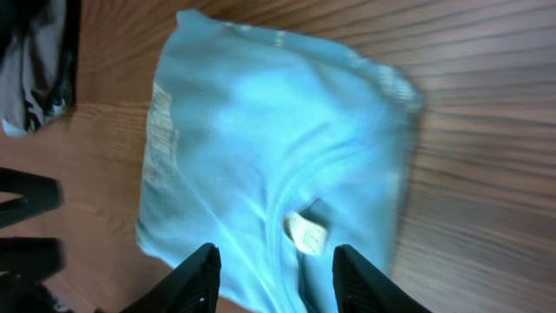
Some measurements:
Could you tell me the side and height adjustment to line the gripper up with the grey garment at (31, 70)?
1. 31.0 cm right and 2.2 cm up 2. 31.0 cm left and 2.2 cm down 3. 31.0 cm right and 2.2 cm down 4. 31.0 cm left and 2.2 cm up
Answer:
4
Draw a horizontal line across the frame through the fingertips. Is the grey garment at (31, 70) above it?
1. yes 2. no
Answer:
1
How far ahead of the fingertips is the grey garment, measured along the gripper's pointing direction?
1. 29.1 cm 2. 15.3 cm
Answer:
1
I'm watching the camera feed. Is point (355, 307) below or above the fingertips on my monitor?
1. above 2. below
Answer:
2
